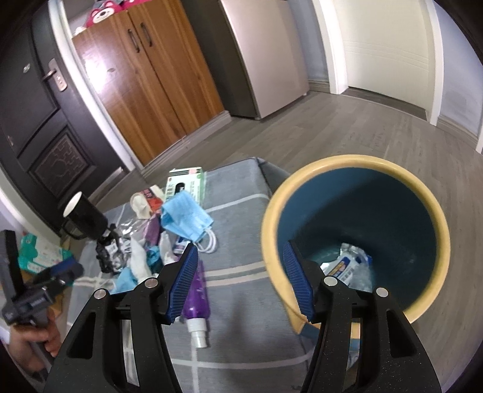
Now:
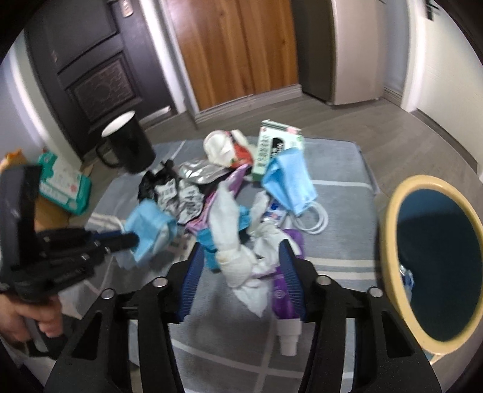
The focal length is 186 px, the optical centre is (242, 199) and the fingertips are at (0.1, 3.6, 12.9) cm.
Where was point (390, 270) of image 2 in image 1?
[266, 267]
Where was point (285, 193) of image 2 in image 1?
[180, 228]
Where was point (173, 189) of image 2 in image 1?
[115, 246]
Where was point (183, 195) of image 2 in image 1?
[123, 248]
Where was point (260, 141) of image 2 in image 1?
[166, 190]
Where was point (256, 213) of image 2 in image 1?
[163, 248]
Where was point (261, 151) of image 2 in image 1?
[167, 199]
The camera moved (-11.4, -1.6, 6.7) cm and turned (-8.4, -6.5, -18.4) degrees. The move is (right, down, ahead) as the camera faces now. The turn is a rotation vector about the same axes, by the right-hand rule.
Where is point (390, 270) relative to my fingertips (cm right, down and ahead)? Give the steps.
Match in image 1: (266, 267)
Lens distortion: too large to triangulate
Depth ≈ 12.6 cm
Right of the camera ≈ 14.2 cm
Down from the camera ≈ 6.7 cm
From the fingertips = (right, down, depth) - fingertips = (14.2, 6.7, 12.6) - (0.1, 3.6, 12.9) = (14.1, 3.1, -0.3) cm
Is that point where the fingertips would close? no
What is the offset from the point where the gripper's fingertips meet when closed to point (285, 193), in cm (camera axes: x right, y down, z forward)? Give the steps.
Match in image 1: (180, 228)
Lens distortion: small
With the camera's turn undone = (180, 228) rotated by (8.4, 6.5, 18.4) degrees = (201, 184)
Shift in x = 201 - 285 = -84 px
Pixels from centre = 201 - 242 = -41 px
Depth = (focal length · move right - pixels from centre · move ahead) / shift = (186 · (-11.4) - (-41) · 6.7) / (-84) = (-2120.4 - (-274.7)) / (-84) = -1845.7 / (-84) = 22.0 cm
Right of the camera ≈ 5.2 cm
Down from the camera ≈ -0.8 cm
From the fingertips = (right, down, depth) - fingertips = (5.2, -0.8, 22.0) - (0.1, 3.6, 12.9) = (5.1, -4.4, 9.1) cm
Is that point where the fingertips would close? no
